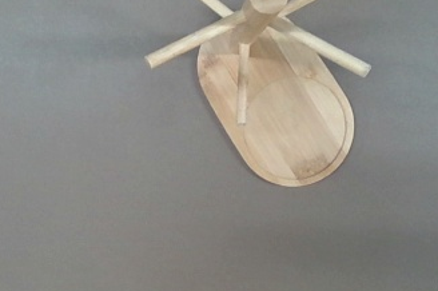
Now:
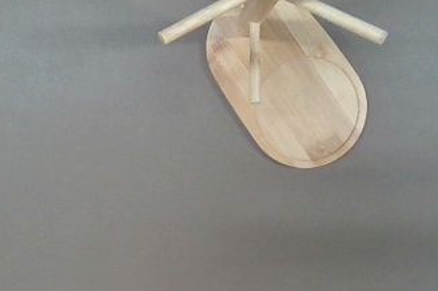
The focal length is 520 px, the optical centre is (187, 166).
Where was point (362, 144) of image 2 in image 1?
[348, 164]
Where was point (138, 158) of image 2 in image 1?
[125, 169]
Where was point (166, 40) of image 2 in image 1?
[152, 65]
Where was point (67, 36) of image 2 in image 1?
[59, 46]
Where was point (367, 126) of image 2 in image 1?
[354, 147]
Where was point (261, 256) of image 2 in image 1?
[243, 272]
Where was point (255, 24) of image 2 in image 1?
[245, 45]
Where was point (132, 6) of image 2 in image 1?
[126, 18]
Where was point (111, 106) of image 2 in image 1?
[101, 116]
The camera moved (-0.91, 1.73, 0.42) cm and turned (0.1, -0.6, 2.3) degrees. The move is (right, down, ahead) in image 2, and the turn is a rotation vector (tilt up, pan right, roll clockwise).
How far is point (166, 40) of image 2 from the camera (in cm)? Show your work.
Match in image 1: (152, 65)
Lens distortion: small
With the camera's turn undone = (152, 65) rotated by (-0.1, 0.6, -2.3) degrees = (153, 67)
Shift in y = 67 - 40 = 27 px
Pixels from centre = 67 - 166 = -99 px
Depth = (focal length · move down - pixels from centre · move ahead) / shift = (520 · 1.73 - (-99) · 0.42) / 27 = (899.6 - (-41.58)) / 27 = 941.18 / 27 = 34.9 cm
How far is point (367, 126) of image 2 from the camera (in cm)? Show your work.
Match in image 1: (354, 147)
Lens distortion: small
With the camera's turn undone = (354, 147) rotated by (-0.1, 0.6, -2.3) degrees = (359, 141)
Shift in y = 141 - 126 = 15 px
Pixels from centre = 141 - 166 = -25 px
Depth = (focal length · move down - pixels from centre · move ahead) / shift = (520 · 1.73 - (-25) · 0.42) / 15 = (899.6 - (-10.5)) / 15 = 910.1 / 15 = 60.7 cm
